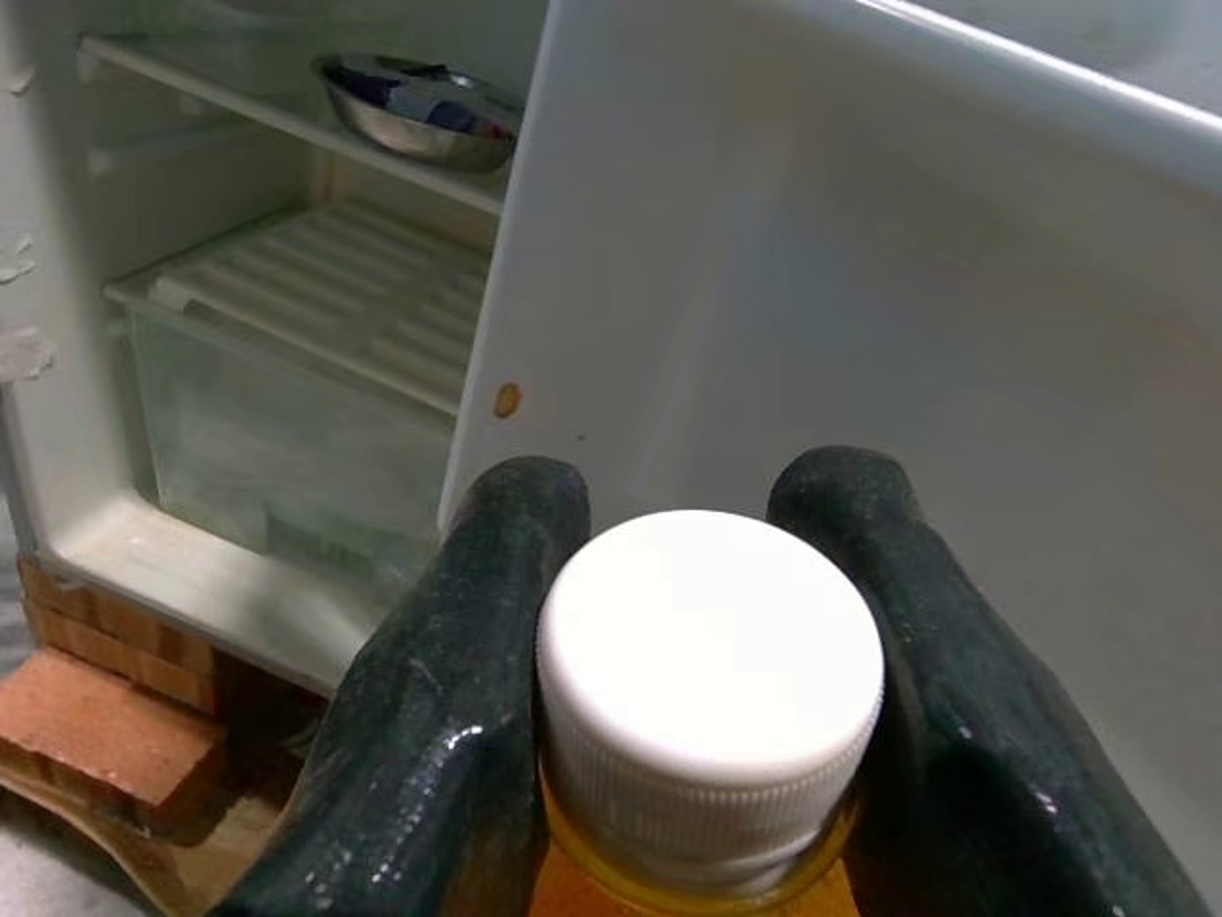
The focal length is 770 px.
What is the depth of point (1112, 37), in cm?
17.5
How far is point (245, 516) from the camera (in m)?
0.70
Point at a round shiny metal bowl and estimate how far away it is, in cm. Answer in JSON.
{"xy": [422, 142], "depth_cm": 47.5}
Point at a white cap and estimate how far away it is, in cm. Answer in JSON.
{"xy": [711, 654], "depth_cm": 6.1}
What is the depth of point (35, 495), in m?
0.63
